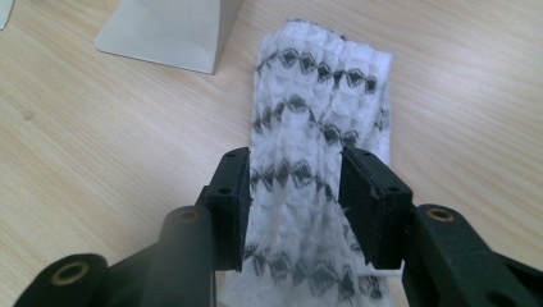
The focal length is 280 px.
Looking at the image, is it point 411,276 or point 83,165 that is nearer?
point 411,276

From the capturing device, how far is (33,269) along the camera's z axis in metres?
0.13

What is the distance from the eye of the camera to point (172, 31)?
19.4cm

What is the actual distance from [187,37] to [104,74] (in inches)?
2.33

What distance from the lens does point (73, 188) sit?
0.469 feet

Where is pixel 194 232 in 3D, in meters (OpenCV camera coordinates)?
(-0.017, 0.018, 0.063)

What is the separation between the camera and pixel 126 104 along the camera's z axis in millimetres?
167

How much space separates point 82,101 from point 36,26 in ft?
0.25

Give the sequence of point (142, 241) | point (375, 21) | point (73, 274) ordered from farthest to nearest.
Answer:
point (375, 21) > point (142, 241) > point (73, 274)

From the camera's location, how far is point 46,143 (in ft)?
0.50

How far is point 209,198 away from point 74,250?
10.3 cm

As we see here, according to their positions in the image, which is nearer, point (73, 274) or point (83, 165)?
point (73, 274)

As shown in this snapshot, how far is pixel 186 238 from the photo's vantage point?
0.06 meters

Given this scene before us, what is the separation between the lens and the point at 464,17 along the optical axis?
0.23m

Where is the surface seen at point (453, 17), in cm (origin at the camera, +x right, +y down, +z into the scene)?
(14.9, -11.1, 22.5)

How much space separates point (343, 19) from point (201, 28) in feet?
0.35

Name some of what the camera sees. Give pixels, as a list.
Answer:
- folded cloth (320,115)

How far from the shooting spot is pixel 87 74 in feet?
0.57
